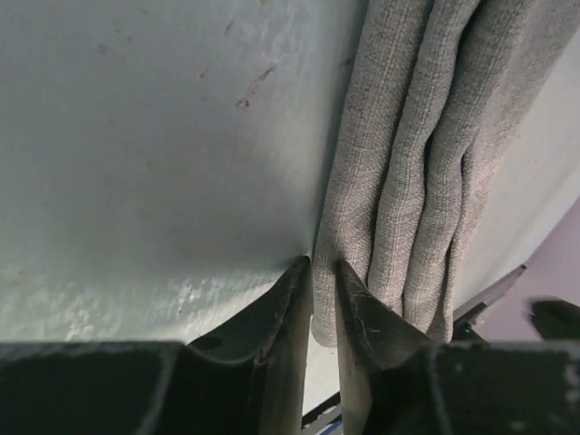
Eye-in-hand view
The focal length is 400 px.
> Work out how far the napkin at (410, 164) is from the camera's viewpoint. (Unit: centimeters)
approx. 12.1cm
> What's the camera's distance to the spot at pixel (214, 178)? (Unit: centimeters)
approx. 10.0cm
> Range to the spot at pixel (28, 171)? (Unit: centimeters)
approx. 7.2cm
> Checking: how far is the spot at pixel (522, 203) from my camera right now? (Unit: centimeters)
approx. 37.3cm
